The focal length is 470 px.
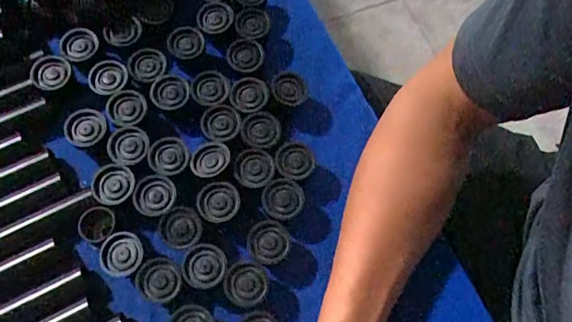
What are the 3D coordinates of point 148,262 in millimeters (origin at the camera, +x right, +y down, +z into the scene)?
(-108, 79, 367)

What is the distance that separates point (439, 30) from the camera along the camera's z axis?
1375 mm

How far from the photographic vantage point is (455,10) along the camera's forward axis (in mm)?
1398

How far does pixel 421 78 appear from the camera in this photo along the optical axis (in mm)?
396

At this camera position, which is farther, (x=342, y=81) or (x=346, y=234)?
(x=342, y=81)

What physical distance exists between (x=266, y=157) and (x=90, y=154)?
15.1 centimetres

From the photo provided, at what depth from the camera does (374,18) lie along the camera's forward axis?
136.1cm

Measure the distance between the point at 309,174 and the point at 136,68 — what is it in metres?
0.181

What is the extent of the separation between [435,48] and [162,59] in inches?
43.95

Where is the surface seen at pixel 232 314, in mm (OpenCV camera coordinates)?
(-41, 118, 361)

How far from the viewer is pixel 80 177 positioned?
41.4cm

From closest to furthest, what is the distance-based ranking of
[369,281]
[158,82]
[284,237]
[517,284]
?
[369,281], [284,237], [158,82], [517,284]

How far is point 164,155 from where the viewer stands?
1.300 ft

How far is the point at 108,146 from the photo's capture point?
15.80 inches

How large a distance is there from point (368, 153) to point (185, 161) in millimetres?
156

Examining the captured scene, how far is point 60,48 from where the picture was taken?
0.426 m

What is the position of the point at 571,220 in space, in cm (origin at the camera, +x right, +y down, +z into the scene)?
(20.3, 4.2, 33.4)

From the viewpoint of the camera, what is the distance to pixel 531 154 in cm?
57.8

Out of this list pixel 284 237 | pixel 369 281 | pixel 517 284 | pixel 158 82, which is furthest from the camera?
pixel 517 284

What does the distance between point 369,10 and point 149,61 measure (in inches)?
42.75

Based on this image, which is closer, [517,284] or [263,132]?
[263,132]

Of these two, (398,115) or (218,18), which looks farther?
(218,18)

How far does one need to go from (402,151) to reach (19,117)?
0.333m
